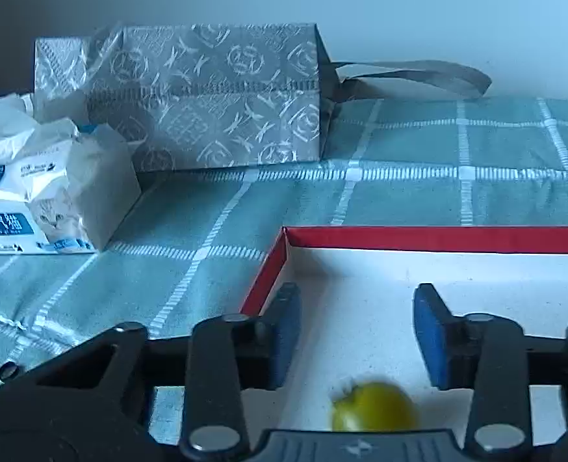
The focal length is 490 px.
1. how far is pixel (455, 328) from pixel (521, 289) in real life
Approx. 17.6 cm
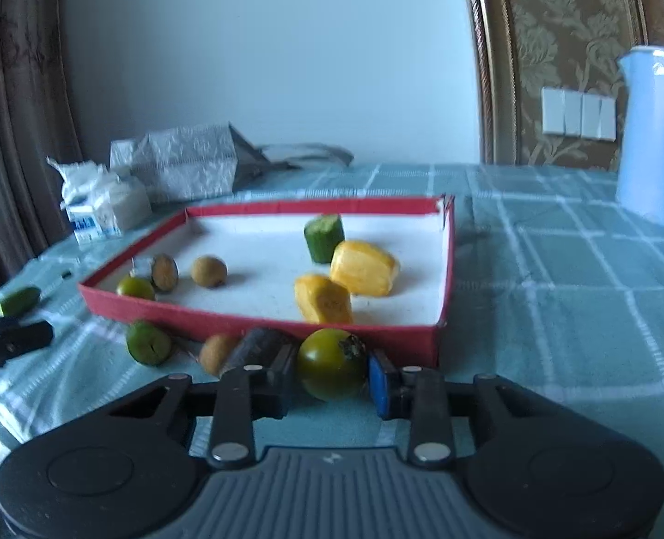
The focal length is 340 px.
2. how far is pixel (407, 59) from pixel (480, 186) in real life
Approx. 36.4 cm
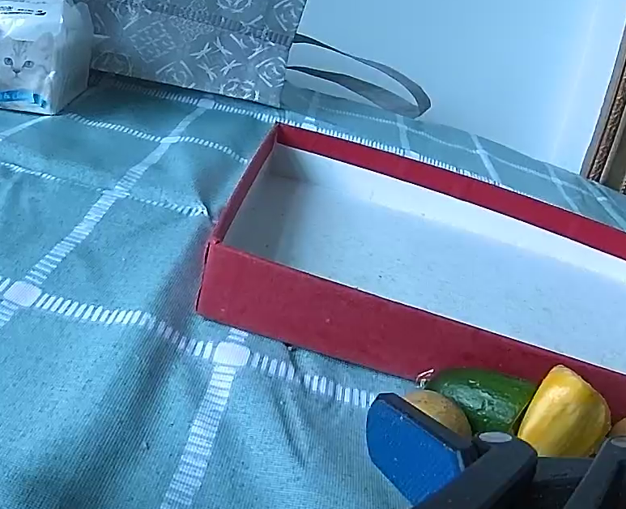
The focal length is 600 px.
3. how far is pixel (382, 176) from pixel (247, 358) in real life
Approx. 20.7 cm
